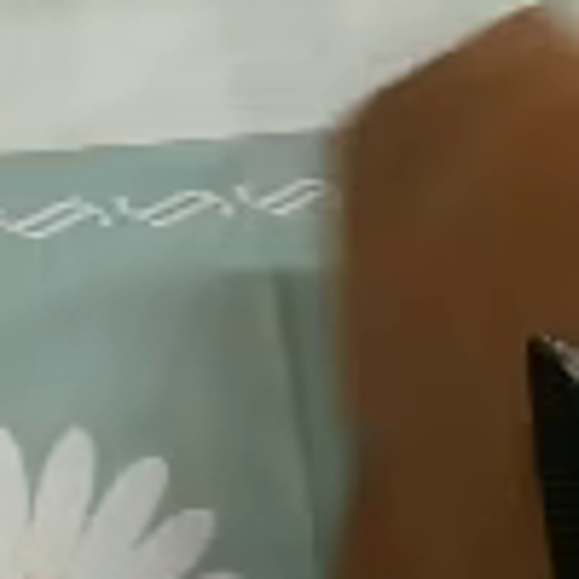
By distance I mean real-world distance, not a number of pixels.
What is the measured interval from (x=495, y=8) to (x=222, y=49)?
0.09m

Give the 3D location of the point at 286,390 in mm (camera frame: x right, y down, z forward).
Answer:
(-1, 28, 389)

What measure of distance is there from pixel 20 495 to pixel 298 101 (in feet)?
0.44

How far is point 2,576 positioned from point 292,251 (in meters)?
0.12

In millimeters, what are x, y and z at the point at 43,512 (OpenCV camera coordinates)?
(-63, 57, 362)

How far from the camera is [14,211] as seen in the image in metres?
0.37

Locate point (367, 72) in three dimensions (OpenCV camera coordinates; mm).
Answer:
(23, -64, 409)

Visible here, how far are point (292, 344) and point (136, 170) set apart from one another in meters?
0.07

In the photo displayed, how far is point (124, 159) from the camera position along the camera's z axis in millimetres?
382

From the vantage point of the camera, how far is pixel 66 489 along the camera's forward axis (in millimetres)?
365

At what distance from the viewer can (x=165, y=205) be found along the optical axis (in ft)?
1.26

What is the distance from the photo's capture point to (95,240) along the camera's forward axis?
1.234 ft

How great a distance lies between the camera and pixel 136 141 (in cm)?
38.4

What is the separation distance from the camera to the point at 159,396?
0.38 meters

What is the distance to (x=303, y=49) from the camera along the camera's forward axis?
1.324ft

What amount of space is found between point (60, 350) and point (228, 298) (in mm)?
49

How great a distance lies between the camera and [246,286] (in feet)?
1.27

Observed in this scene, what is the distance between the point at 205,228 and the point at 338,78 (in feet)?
0.20
